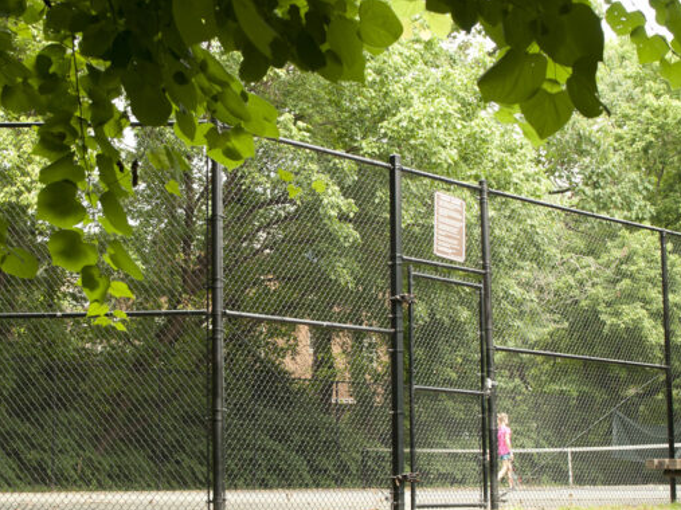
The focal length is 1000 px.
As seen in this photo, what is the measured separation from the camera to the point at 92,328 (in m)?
8.38

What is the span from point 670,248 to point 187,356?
30.4 ft

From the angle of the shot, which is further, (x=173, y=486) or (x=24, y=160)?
(x=24, y=160)

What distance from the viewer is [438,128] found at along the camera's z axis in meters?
18.0

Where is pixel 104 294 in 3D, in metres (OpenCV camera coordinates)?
(-0.57, 0.10, 2.38)

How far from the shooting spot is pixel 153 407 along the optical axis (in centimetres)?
836

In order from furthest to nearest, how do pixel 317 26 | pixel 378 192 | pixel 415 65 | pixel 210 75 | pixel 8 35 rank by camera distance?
pixel 415 65 > pixel 378 192 > pixel 8 35 > pixel 210 75 > pixel 317 26

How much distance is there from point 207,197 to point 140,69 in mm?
7462

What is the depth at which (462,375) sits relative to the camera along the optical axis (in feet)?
45.5

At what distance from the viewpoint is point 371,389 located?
9.64 meters

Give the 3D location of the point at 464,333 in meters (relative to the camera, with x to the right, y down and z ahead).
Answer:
(1.63, 1.05, 13.34)

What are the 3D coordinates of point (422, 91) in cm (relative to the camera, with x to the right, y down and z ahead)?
(147, -294, 1864)

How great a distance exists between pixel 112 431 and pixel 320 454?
214 cm

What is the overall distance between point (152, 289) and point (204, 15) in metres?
7.52

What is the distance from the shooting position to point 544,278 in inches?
573

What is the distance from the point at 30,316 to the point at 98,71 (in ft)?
19.1

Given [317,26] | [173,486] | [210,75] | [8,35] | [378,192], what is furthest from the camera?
[378,192]

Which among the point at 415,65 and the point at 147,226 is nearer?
the point at 147,226

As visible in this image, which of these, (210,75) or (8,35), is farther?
(8,35)

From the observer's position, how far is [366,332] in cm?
846

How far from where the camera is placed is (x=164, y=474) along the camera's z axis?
7857mm

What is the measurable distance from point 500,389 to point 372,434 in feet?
14.5

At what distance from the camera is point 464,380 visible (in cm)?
1415
